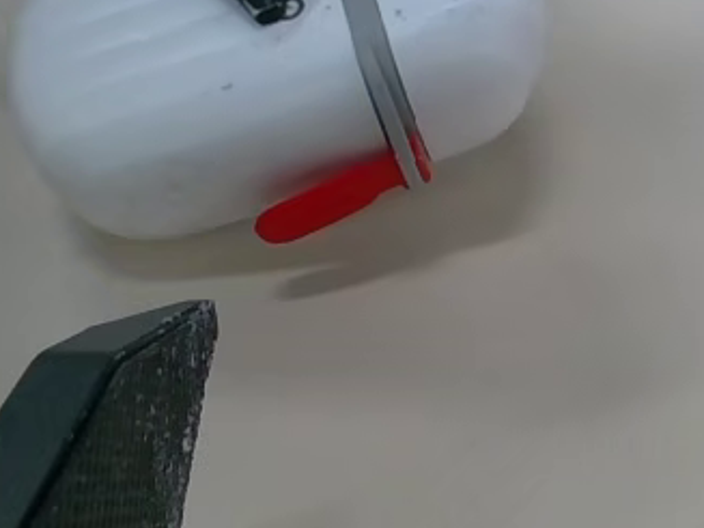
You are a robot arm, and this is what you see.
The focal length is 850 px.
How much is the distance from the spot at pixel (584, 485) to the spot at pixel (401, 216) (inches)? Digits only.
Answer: 2.8
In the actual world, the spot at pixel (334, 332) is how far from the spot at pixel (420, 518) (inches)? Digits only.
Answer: 1.6
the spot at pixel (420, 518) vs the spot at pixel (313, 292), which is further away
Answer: spot at pixel (313, 292)
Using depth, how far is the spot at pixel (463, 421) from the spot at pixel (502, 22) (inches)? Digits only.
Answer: 2.9
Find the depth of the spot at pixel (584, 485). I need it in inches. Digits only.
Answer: 4.8
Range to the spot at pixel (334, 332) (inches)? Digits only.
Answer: 5.9
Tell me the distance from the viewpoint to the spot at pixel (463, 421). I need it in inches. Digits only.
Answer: 5.2
